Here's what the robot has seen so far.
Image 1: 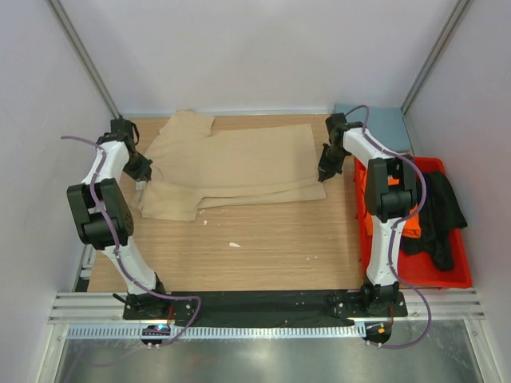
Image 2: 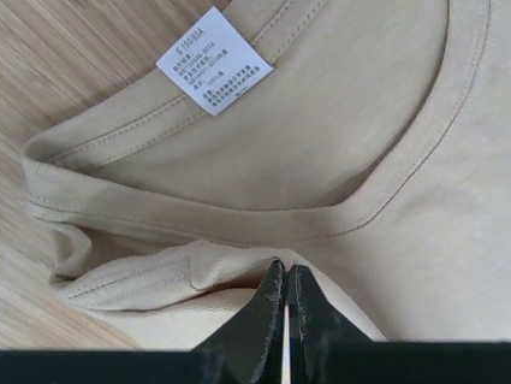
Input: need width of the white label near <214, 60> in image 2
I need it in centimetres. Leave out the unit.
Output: 3.1
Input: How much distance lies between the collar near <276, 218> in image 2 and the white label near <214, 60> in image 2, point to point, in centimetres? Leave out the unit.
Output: 7.6
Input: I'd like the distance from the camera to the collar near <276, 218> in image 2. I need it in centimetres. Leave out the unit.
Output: 21.7
